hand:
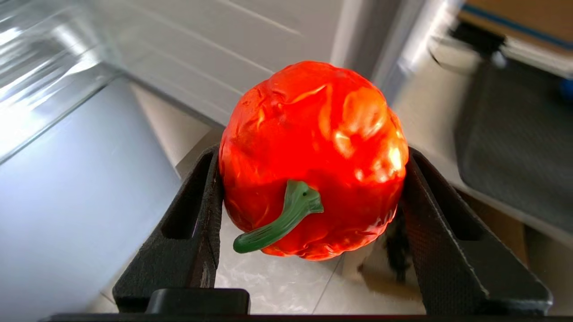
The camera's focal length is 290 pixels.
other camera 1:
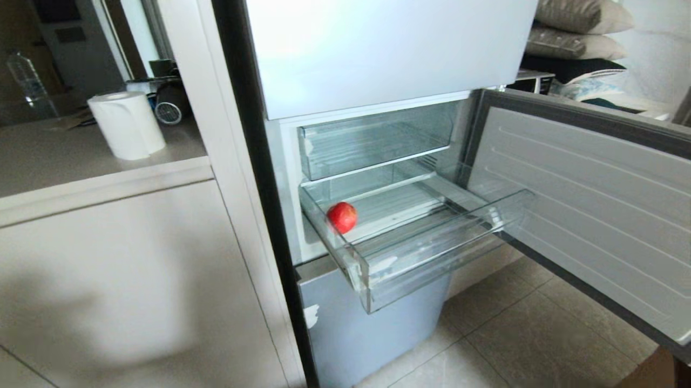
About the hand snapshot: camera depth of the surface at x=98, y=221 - 0.798 m
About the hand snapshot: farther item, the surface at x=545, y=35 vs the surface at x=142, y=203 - the surface at x=142, y=203
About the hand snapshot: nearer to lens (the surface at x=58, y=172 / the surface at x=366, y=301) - the surface at x=58, y=172
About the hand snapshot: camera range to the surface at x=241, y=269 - 1.104 m
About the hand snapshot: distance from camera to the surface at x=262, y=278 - 1.093 m
